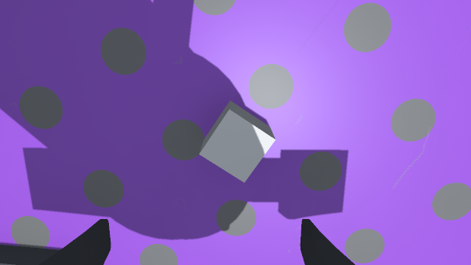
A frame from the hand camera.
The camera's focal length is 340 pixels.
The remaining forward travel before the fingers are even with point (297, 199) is 0.021 metres.
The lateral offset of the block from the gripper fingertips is 0.013 metres right.
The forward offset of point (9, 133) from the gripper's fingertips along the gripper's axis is 0.023 metres.
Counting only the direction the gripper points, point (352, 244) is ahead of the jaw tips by 0.020 metres.
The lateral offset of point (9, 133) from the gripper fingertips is 0.091 metres left.
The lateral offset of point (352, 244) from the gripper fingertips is 0.071 metres right.
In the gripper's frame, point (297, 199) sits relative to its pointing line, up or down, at 0.006 metres up.
